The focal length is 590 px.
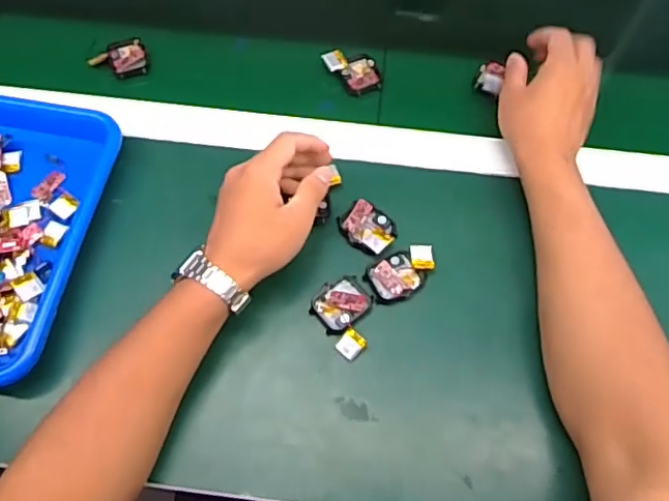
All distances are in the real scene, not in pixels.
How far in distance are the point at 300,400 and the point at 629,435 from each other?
230 millimetres

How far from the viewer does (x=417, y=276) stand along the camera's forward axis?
1.605ft

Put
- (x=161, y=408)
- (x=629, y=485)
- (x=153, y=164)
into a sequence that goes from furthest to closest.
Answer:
(x=153, y=164) → (x=161, y=408) → (x=629, y=485)

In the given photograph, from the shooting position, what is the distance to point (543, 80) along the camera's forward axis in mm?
494

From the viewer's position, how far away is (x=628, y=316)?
16.46 inches

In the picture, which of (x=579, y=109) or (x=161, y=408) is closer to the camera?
(x=161, y=408)

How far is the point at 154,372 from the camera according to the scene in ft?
1.334

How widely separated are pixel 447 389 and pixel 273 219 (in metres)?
0.189

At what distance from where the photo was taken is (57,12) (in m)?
1.156

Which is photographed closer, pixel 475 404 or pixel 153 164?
pixel 475 404

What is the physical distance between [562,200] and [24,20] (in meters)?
0.565

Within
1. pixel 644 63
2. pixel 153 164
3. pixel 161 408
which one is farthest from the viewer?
pixel 644 63

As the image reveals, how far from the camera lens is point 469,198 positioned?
513 mm

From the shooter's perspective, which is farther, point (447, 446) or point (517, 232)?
point (517, 232)

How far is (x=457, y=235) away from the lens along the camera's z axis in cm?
49.9

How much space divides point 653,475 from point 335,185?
1.045 ft

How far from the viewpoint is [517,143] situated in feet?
1.629

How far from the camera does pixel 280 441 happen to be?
1.468 ft

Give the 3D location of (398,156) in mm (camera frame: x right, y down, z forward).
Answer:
(58, -86, 540)

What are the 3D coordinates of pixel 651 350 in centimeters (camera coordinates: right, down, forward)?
(21.7, 6.8, 40.4)

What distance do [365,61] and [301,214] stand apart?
0.224 meters

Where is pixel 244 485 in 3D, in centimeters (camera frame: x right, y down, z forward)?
(-6.6, 17.3, 43.3)

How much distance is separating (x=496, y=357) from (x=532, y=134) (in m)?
0.185
